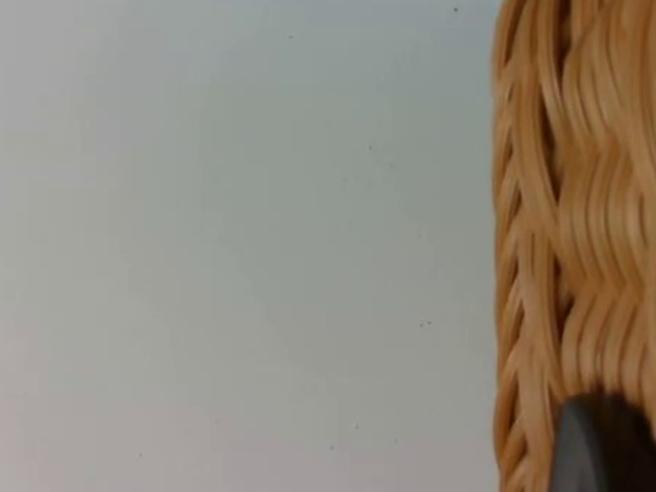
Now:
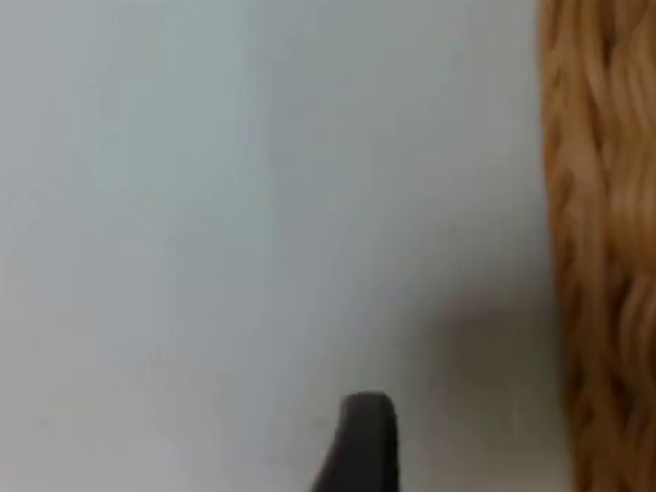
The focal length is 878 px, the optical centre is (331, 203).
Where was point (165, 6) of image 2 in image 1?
[262, 219]
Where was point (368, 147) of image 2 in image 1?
[375, 281]
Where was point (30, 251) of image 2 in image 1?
[204, 343]
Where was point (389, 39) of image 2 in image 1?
[381, 224]
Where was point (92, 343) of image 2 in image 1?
[235, 391]
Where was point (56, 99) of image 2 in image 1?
[213, 268]
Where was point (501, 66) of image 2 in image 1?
[446, 232]
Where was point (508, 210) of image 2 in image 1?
[461, 311]
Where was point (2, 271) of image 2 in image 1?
[191, 354]
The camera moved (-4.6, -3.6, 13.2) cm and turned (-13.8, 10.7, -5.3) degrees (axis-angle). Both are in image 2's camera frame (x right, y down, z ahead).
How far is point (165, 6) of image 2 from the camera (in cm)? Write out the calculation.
Same point in image 1: (262, 219)
Lens distortion: small
Corrected for the turn = (262, 219) rotated by (13.8, -10.7, 5.3) degrees = (97, -14)
Shift in x = 97 - 165 = -68 px
Pixels from centre = 97 - 331 = -234 px
Depth = (focal length × move right - pixels from centre × move ahead) / shift = (878 × (-4.6) - (-234) × 13.2) / (-68) = (-4038.8 - (-3088.8)) / (-68) = -950 / (-68) = 14.0 cm
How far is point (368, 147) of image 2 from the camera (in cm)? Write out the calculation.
Same point in image 1: (375, 281)
Lens distortion: small
Corrected for the turn = (375, 281) rotated by (13.8, -10.7, 5.3) degrees = (212, 64)
Shift in x = 212 - 368 = -156 px
Pixels from centre = 212 - 331 = -119 px
Depth = (focal length × move right - pixels from centre × move ahead) / shift = (878 × (-4.6) - (-119) × 13.2) / (-156) = (-4038.8 - (-1570.8)) / (-156) = -2468 / (-156) = 15.8 cm
